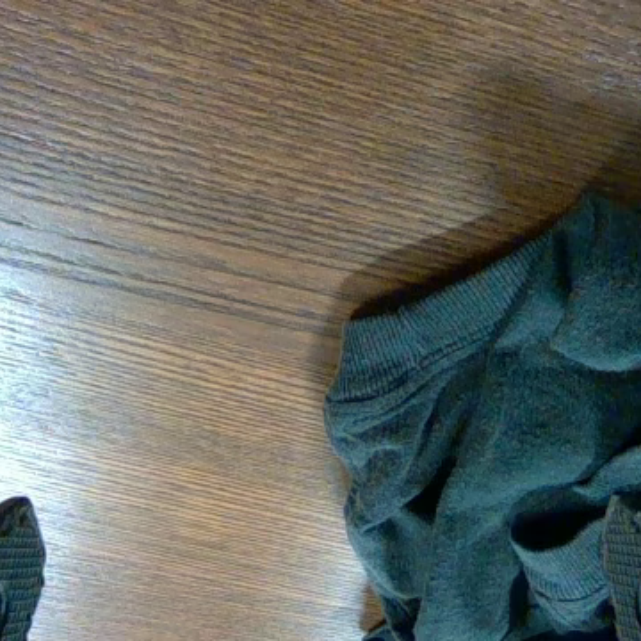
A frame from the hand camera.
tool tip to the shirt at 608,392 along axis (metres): 0.060
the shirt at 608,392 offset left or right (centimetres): right: 7.6
